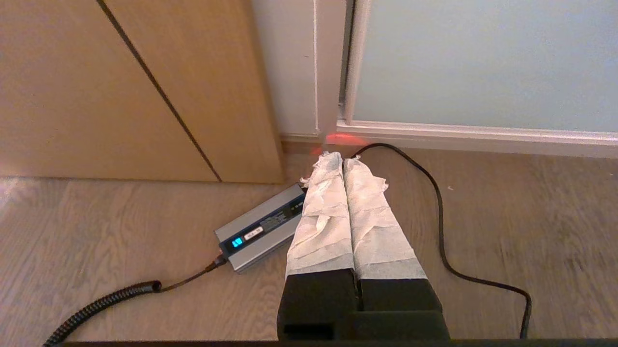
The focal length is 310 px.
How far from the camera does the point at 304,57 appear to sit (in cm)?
57.8

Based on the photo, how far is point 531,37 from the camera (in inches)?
21.11

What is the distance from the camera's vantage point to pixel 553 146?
2.591 feet

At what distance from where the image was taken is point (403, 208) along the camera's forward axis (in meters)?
0.765

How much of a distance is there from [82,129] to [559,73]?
0.925 m

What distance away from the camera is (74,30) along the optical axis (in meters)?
0.394

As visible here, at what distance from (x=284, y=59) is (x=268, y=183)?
12.52 inches

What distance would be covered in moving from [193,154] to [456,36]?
1.820 ft

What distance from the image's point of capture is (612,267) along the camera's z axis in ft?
2.274

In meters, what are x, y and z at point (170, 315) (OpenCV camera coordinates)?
(-0.299, 0.301, 0.676)

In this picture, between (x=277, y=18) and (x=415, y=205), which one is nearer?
(x=277, y=18)

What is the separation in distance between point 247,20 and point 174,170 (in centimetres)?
46.4

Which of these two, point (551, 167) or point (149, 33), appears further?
point (551, 167)

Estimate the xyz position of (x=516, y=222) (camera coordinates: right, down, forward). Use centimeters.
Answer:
(49.9, 11.0, 74.3)

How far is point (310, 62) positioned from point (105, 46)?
0.330m

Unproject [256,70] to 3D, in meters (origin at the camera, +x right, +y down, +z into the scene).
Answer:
(-0.073, -0.152, 0.444)

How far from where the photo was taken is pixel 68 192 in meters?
0.807

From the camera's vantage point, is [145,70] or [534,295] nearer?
[145,70]

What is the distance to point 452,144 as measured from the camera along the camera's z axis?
815 millimetres

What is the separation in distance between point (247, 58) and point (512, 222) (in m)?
0.708

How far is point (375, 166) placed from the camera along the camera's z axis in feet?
2.660
